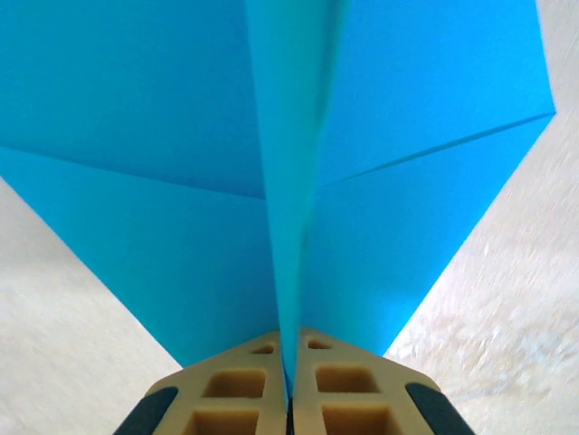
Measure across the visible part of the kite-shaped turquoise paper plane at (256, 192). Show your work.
Real size ≈ 13.5 cm
Edge pixels: (18, 192), (498, 192)
Apparent size = 498 - 18 = 480 px
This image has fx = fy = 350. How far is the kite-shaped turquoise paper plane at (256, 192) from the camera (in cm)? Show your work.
Depth = focal length * real size / apparent size = 350 * 13.5 / 480 = 9.8 cm
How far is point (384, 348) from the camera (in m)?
0.116
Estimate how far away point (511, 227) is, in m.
0.115
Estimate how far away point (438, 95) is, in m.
0.096
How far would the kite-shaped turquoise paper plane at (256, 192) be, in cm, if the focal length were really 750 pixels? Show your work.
Depth = focal length * real size / apparent size = 750 * 13.5 / 480 = 21.1 cm
